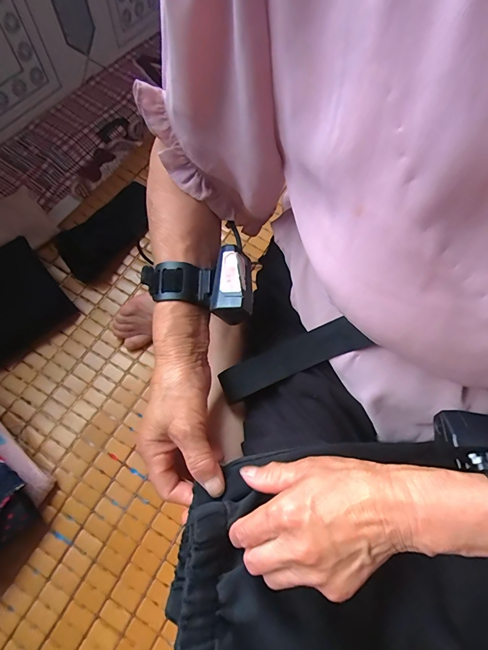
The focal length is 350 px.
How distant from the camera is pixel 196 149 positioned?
0.281 metres

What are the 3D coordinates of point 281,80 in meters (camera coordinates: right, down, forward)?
(0.019, -0.125, 0.181)

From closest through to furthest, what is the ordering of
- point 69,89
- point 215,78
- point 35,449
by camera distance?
point 215,78 < point 35,449 < point 69,89

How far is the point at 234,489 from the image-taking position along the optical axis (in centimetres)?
28.4

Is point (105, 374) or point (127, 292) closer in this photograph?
point (105, 374)

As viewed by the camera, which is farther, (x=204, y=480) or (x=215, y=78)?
(x=204, y=480)

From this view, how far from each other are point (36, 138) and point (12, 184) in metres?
0.100

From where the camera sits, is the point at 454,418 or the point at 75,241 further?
the point at 75,241

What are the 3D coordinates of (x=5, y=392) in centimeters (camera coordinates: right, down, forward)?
(-32.6, 9.3, 48.5)

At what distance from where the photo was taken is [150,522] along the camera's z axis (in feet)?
1.408

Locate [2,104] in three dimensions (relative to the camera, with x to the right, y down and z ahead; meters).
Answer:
(-0.398, -0.363, 0.584)

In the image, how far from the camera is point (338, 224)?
0.660 ft

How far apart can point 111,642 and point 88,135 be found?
0.763m

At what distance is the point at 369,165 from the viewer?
162mm

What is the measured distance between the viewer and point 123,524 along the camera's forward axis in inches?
16.83

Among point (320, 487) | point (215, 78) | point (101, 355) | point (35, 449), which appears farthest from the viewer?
point (101, 355)

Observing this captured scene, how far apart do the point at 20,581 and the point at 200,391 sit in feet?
1.142

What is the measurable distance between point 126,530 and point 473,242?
1.505ft

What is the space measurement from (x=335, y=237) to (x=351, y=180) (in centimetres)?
4.0

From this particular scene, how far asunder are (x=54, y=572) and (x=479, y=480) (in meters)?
0.455

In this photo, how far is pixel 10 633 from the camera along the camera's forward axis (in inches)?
15.33

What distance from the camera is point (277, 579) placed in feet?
0.797

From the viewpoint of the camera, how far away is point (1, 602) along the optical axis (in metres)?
0.399
